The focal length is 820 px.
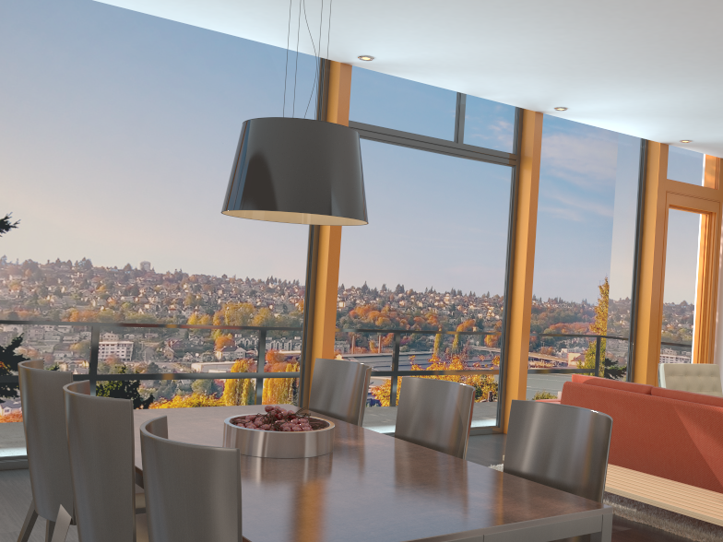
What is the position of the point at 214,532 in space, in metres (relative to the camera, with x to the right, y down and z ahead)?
(-0.34, 0.61, 1.91)

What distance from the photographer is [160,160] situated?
6.05 meters

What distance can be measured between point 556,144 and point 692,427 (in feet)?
14.1

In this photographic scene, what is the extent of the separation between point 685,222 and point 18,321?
23.7ft

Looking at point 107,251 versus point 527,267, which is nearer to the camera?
point 107,251

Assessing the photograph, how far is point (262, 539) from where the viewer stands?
205 cm

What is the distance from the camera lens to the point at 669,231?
921 centimetres

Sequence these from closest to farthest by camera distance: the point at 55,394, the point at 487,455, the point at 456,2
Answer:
the point at 55,394 → the point at 456,2 → the point at 487,455

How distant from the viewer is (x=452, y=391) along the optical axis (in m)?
3.51

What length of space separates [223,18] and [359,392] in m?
3.04

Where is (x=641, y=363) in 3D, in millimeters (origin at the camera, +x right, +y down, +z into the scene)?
(3116, 1032, 8948)

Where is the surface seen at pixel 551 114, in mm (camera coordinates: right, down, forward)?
(1858, -1533, 7948)

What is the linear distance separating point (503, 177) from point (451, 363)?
188cm

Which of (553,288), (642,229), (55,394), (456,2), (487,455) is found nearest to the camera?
(55,394)

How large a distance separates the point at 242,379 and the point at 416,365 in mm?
1698

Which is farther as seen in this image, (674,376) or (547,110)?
(547,110)

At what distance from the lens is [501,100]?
750 cm

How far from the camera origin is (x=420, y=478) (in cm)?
278

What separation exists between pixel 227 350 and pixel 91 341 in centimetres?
102

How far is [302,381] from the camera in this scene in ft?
22.1

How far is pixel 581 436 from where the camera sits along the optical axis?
2883 millimetres

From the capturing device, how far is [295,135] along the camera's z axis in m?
2.96

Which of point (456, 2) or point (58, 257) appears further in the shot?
point (58, 257)
